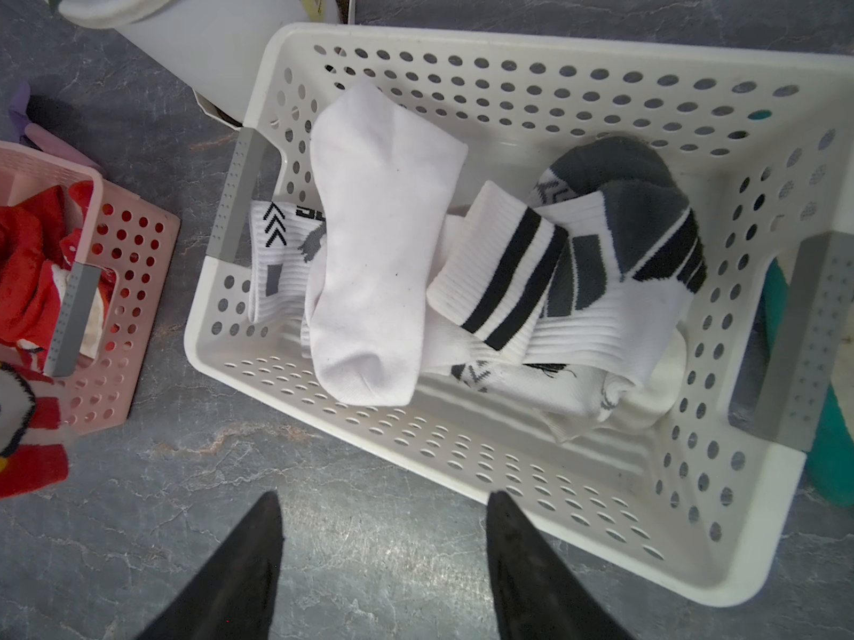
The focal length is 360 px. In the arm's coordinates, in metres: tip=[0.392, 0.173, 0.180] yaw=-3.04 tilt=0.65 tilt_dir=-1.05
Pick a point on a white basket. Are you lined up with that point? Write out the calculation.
White basket: pixel (768, 129)
Going straight down, the gripper lands at: (448, 423)
Gap right in the image: about 0.159 m
Gap up in the image: about 0.144 m
Image right, in the arm's axes = (cos(yaw), sin(yaw)) = (cos(-3.04), sin(-3.04)) = (-0.995, -0.101)
Image up, in the arm's axes = (-sin(yaw), cos(yaw)) = (0.101, -0.995)
Move = gap right * image right + gap up * image up = 0.159 * (-0.995, -0.101) + 0.144 * (0.101, -0.995) = (-0.144, -0.159) m
New position = tip + move = (0.392, 0.173) + (-0.144, -0.159) = (0.248, 0.014) m
Length of the move = sqrt((-0.144)^2 + (-0.159)^2) = 0.215 m
Lined up (within 0.02 m)? 0.215 >= 0.02, so no
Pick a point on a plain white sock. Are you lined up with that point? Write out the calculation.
Plain white sock: pixel (387, 161)
Going straight down, the gripper lands at: (448, 423)
Gap right in the image: about -0.027 m
Gap up in the image: about 0.143 m
Image right, in the arm's axes = (cos(yaw), sin(yaw)) = (cos(-3.04), sin(-3.04)) = (-0.995, -0.101)
Image up, in the arm's axes = (-sin(yaw), cos(yaw)) = (0.101, -0.995)
Move = gap right * image right + gap up * image up = -0.027 * (-0.995, -0.101) + 0.143 * (0.101, -0.995) = (0.041, -0.140) m
New position = tip + move = (0.392, 0.173) + (0.041, -0.140) = (0.433, 0.033) m
Length of the move = sqrt(0.041^2 + (-0.140)^2) = 0.146 m
Lined up (within 0.02 m)? 0.146 >= 0.02, so no
